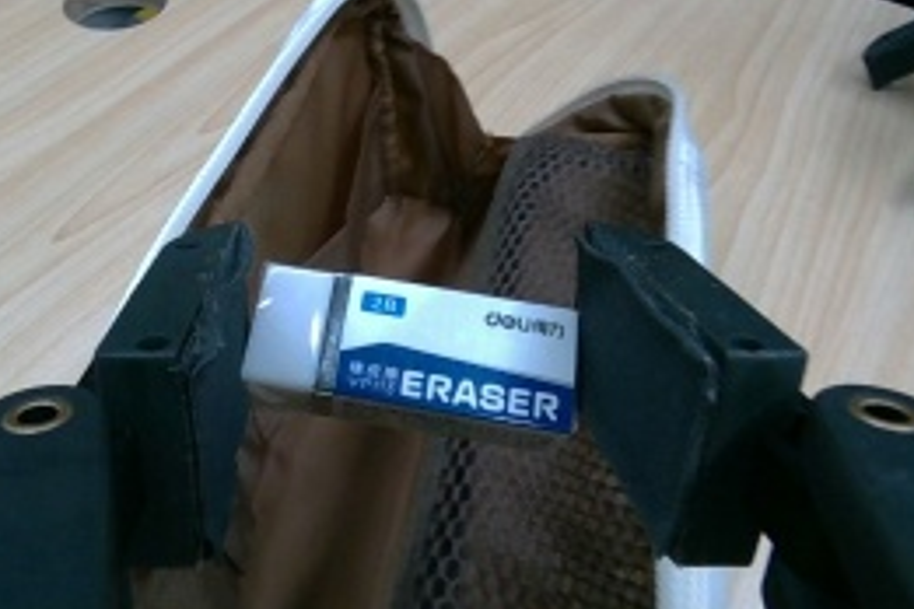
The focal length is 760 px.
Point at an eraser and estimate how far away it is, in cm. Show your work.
Position in the image: (379, 348)
Edges: (252, 330), (574, 381)
Size in the image = √((574 − 252)² + (381 − 330)²) = 326 px
Real size ≈ 4.4 cm
Distance = focal length × real size ÷ size in the image = 760 × 4.4 ÷ 326 = 10.3 cm
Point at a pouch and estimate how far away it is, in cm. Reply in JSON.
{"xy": [439, 589], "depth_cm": 14.7}
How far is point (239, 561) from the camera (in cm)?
19.1
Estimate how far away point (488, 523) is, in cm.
15.5
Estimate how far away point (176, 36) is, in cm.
35.2
